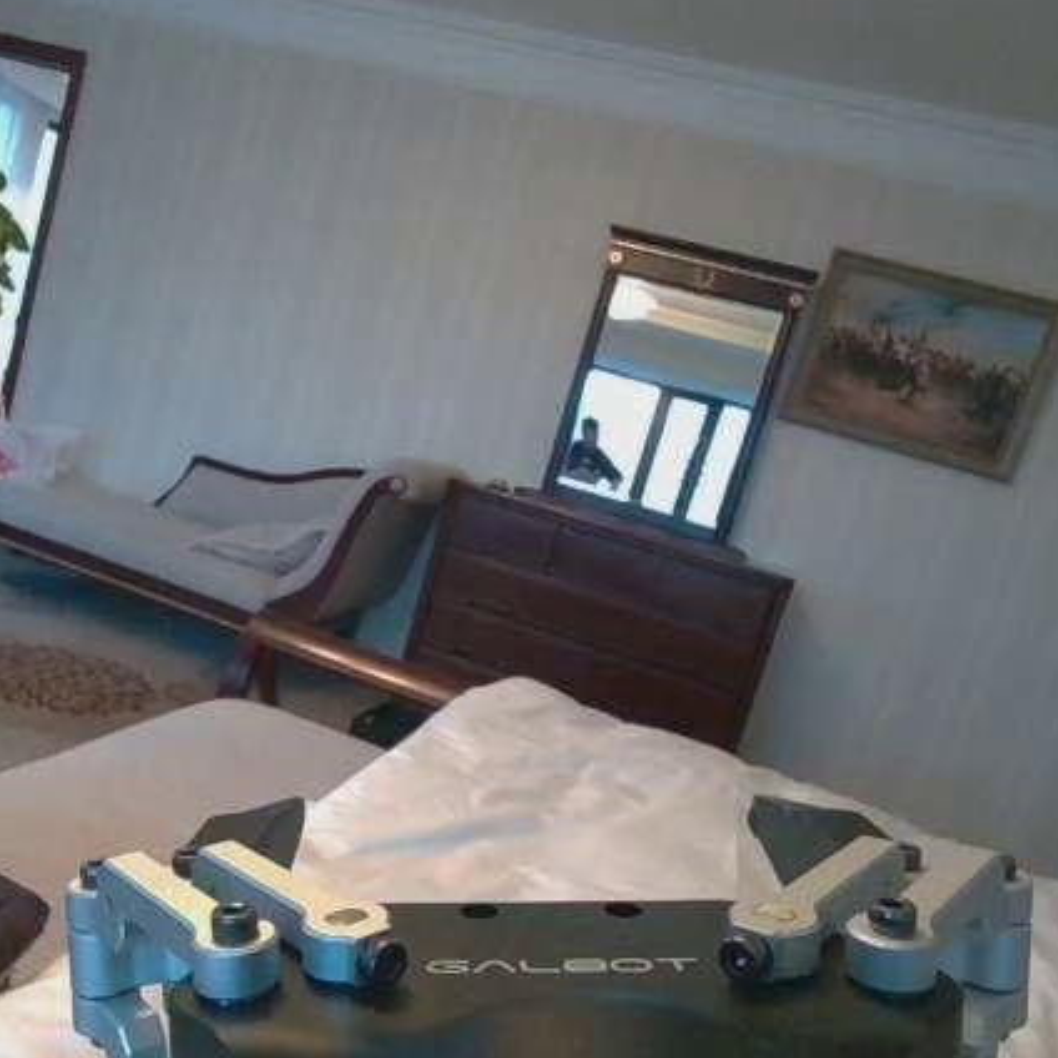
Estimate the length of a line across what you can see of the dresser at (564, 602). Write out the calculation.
Physical size ≈ 148.9 cm
Edges: (431, 567), (766, 657)
Apparent size = √((766 - 431)² + (657 - 567)²) = 347 px
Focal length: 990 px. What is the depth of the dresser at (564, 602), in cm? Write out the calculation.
Distance = focal length · physical size / apparent size = 990 · 148.9 / 347 = 424.8 cm
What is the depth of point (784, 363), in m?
4.616
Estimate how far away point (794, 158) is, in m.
4.524
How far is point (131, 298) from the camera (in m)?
5.192
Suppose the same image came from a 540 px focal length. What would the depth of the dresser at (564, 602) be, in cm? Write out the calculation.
Distance = focal length · physical size / apparent size = 540 · 148.9 / 347 = 231.7 cm
